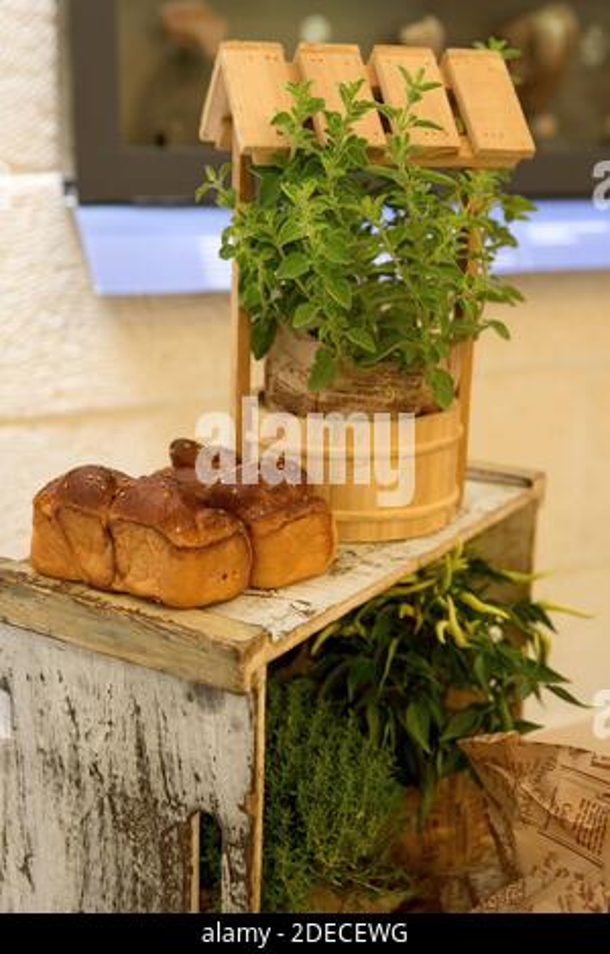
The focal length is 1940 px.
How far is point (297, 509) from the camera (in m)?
1.634
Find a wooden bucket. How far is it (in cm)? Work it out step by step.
Position in the image: (371, 493)
Opposite edges: (263, 448), (460, 477)
Size in the image = √((460 − 263)² + (477 − 448)²) = 199 px
Real size ≈ 17.9 cm
Depth = focal length × real size ÷ size in the image = 1940 × 17.9 ÷ 199 = 174.5 cm
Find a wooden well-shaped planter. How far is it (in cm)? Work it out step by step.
Position in the image: (450, 147)
Opposite edges: (352, 45), (401, 538)
Size in the image = √((401 − 352)² + (538 − 45)²) = 495 px
Real size ≈ 43.9 cm
Depth = focal length × real size ÷ size in the image = 1940 × 43.9 ÷ 495 = 172.1 cm
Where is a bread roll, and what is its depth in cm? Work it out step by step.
Position in the image: (139, 538)
Opposite edges: (35, 513), (251, 566)
Size in the image = √((251 − 35)² + (566 − 513)²) = 222 px
Real size ≈ 18.2 cm
Depth = focal length × real size ÷ size in the image = 1940 × 18.2 ÷ 222 = 159.0 cm
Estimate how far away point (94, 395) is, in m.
2.155
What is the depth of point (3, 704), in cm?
166.4
